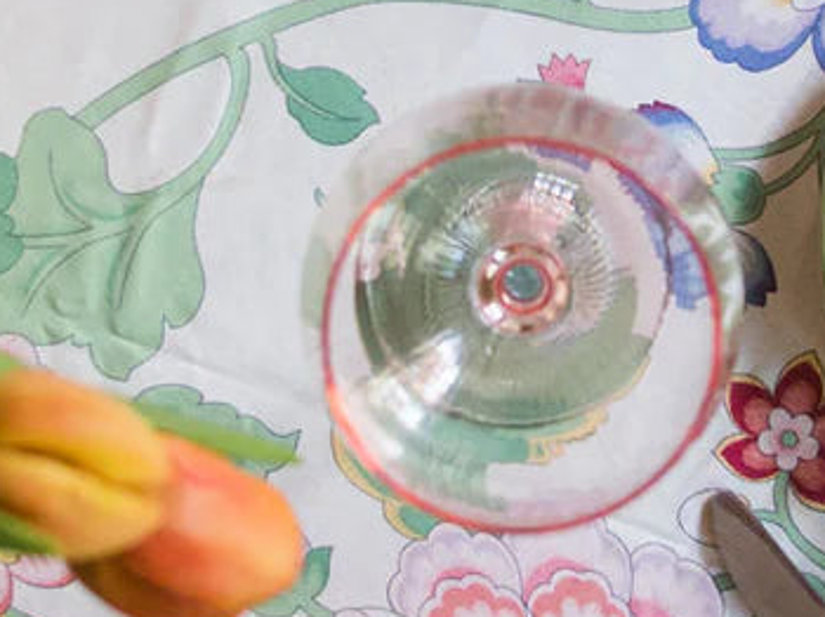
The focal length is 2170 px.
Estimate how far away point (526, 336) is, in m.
0.724
